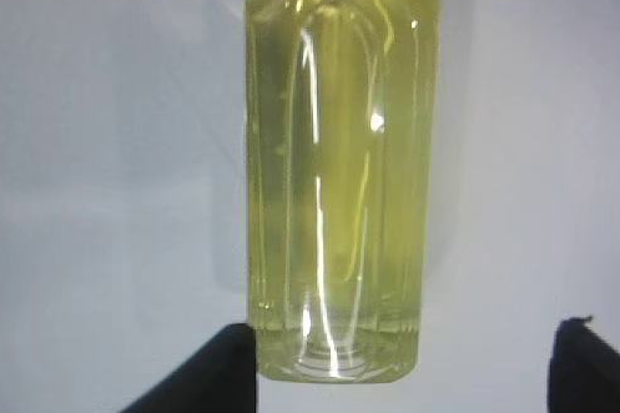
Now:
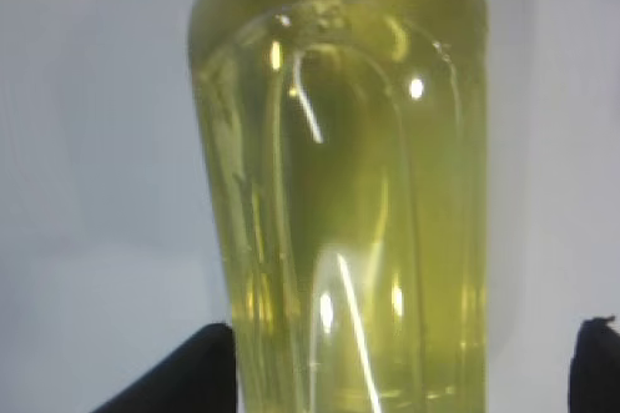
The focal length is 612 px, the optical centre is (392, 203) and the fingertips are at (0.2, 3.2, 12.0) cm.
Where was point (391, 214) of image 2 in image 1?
[367, 147]
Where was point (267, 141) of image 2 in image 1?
[289, 70]
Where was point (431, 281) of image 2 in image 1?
[390, 203]
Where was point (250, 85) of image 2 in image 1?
[283, 30]
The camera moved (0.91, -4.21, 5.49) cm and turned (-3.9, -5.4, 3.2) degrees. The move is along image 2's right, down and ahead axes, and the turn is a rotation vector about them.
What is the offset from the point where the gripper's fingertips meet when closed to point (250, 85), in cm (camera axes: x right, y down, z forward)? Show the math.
In image 1: (283, 30)
Lens distortion: small
With the camera's turn undone = (283, 30) rotated by (3.9, 5.4, -3.2) degrees = (329, -8)
Disparity in y = -8 - 85 = -93 px
Pixels from centre = -8 - 203 = -211 px
Depth = (focal length * move down - pixels from centre * move ahead) / disparity = (612 * (-4.21) - (-211) * 5.49) / (-93) = (-2576.52 - (-1158.39)) / (-93) = -1418.13 / (-93) = 15.2 cm
Right of the camera = (x - centre x) * depth / focal length = (250 - 392) * 15.2 / 612 = -3.5 cm
Down from the camera = (y - centre y) * depth / focal length = (85 - 203) * 15.2 / 612 = -2.9 cm
Offset = (right, down, depth) - fingertips = (-3.5, -2.9, 15.2) - (0.2, 3.2, 12.0) = (-3.7, -6.1, 3.2) cm
Is that point where the fingertips would close? no
